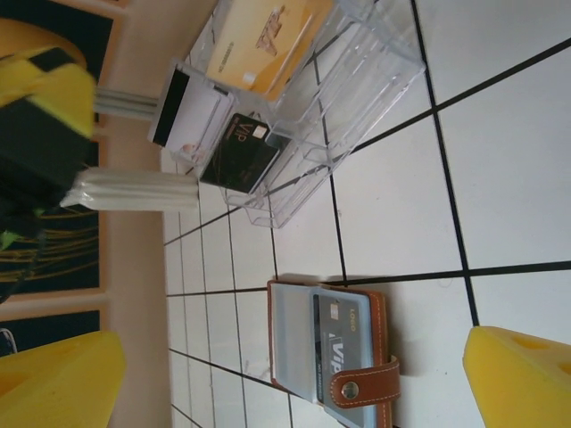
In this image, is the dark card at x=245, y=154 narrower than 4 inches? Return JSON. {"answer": true}
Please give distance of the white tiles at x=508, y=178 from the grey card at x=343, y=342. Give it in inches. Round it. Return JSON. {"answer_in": 6}
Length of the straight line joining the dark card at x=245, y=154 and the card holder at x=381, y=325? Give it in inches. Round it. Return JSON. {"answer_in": 7}
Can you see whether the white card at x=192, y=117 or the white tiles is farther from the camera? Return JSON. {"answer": "white card"}
